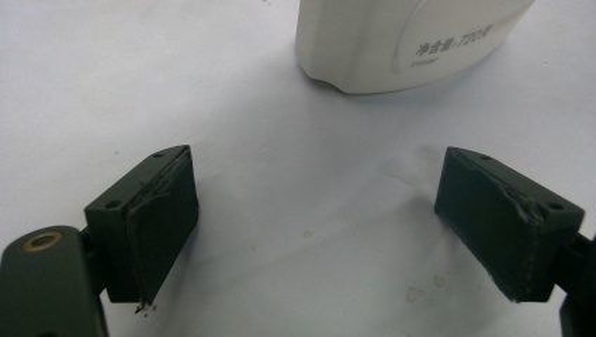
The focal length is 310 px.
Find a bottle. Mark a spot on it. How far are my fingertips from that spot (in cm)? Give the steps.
Where the fingertips would meet: pixel (325, 174), depth ≈ 11.2 cm
Bottle: pixel (380, 45), depth ≈ 9.9 cm
Forward = object depth - fingertip depth = 9.9 - 11.2 = -1.3 cm
Right of the fingertips ≈ 1.7 cm
Down from the fingertips ≈ -4.2 cm
Straight-line distance = √(forward² + right² + down²) = √((-1.3)² + 1.7² + (-4.2)²) = 4.7 cm
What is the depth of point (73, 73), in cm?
12.6
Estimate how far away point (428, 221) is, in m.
0.10
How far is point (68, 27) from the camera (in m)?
0.14
